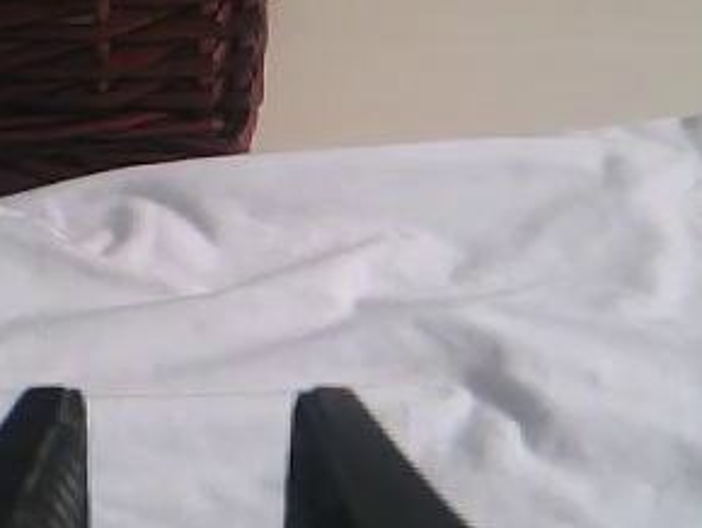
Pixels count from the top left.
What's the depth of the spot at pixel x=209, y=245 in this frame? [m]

The depth is 0.412 metres.

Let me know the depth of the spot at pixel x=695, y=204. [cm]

The camera is 46.5 centimetres from the spot at pixel x=695, y=204.

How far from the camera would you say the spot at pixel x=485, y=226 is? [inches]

17.4 inches or so.

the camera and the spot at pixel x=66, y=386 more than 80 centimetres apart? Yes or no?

No

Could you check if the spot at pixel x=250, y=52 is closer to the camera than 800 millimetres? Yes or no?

Yes

